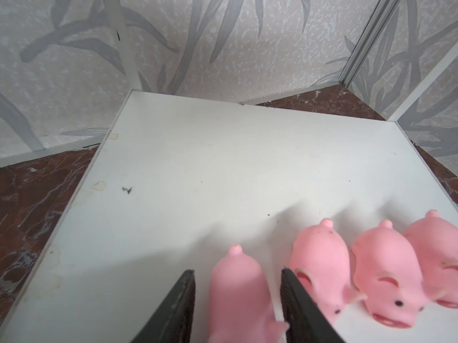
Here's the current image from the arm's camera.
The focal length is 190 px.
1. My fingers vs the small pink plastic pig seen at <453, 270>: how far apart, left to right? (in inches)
Right by 4.7 in
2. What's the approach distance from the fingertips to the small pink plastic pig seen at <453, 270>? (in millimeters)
Roughly 9 mm
